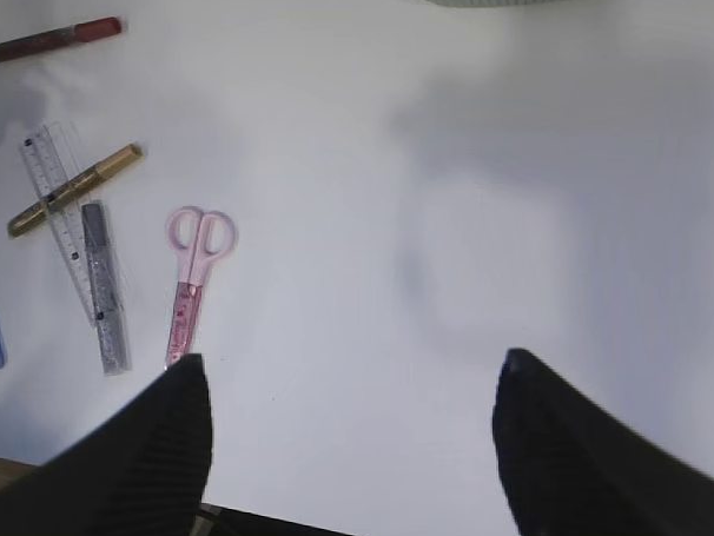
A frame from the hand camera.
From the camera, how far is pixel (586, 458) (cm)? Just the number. 8.0
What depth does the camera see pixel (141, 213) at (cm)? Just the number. 44.1
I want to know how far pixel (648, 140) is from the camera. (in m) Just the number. 0.343
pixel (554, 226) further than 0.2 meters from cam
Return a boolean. true
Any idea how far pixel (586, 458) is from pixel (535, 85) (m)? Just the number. 0.324
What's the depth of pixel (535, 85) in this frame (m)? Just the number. 0.360
